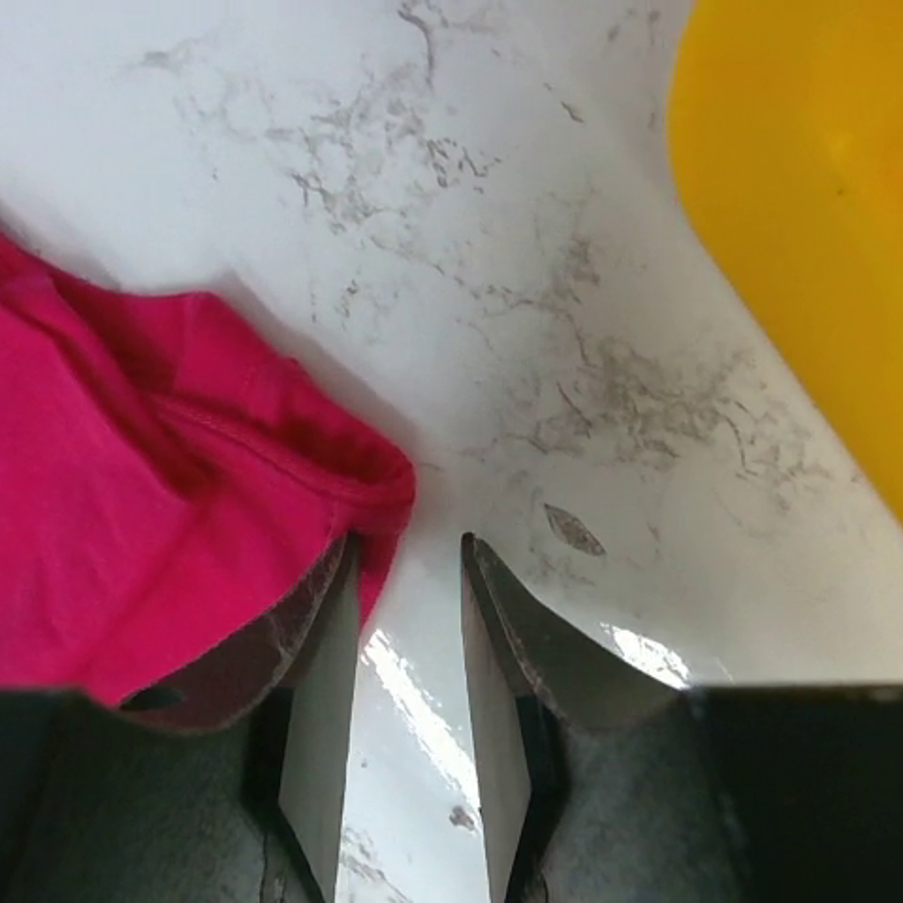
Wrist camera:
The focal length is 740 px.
Q1. When the yellow tray at 845,132 is moved to the red cloth at 79,478, does it go right or left in the photo?
A1. left

Q2. If the yellow tray at 845,132 were slid to the red cloth at 79,478, which way would it move in the image, down or up?
A2. down

Q3. would the gripper's fingertips end up beyond the red cloth at 79,478 after going 1.7 inches forward? True or false?
A3. true

Q4. Seen from the camera, does the red cloth at 79,478 appear farther or closer than the yellow tray at 845,132?
A4. farther

